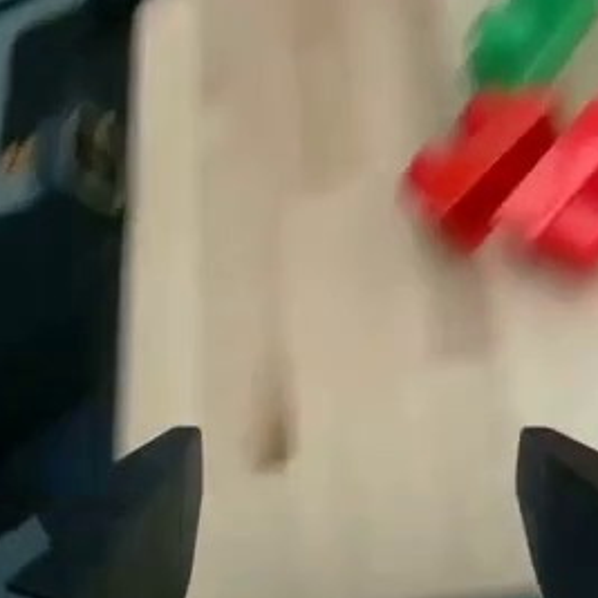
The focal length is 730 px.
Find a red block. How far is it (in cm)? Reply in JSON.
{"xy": [469, 169], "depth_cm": 28.5}
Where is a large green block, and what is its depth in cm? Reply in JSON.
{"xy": [534, 25], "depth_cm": 29.4}
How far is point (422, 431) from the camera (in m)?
0.292
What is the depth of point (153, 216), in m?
0.398
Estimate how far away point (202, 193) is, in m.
0.387
